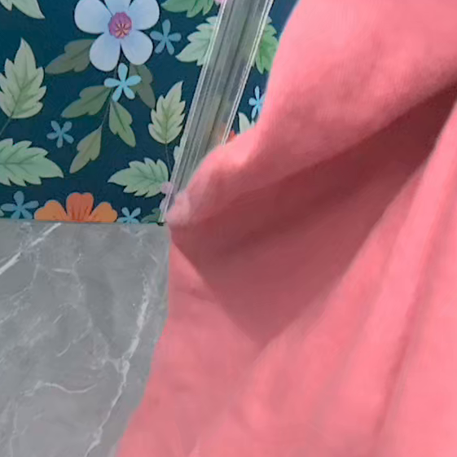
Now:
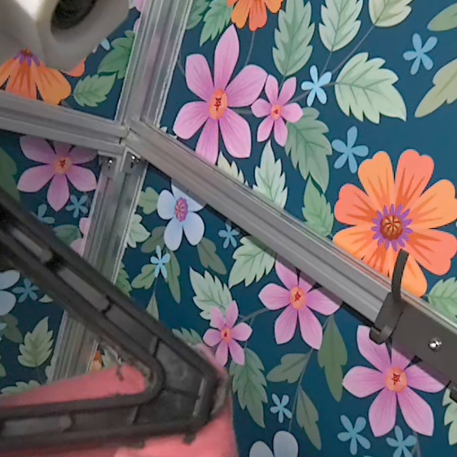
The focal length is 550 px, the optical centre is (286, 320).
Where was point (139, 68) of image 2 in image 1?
out of view
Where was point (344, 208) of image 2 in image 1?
out of view
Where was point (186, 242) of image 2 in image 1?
out of view
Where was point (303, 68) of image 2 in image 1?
out of view
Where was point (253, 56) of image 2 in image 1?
out of view
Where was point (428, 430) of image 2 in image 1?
out of view
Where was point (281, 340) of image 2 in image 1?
out of view
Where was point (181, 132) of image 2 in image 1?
out of view
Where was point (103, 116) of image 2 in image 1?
out of view
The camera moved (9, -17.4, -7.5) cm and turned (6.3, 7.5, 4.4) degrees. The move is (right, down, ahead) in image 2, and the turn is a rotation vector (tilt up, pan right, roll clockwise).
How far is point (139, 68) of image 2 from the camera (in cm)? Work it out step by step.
Same point in image 1: out of view, so can't triangulate
Depth by eye ≈ 61.3 cm
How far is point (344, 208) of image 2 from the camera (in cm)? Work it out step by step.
Same point in image 1: out of view, so can't triangulate
Depth by eye ≈ 49.3 cm
